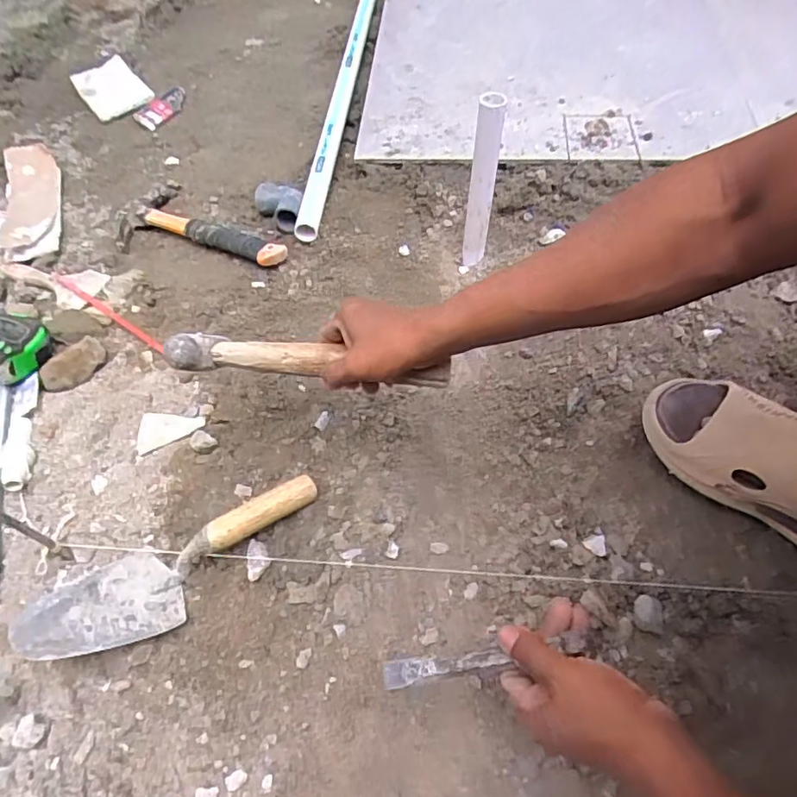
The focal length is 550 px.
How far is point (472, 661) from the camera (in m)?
0.42
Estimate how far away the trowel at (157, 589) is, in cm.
53.1
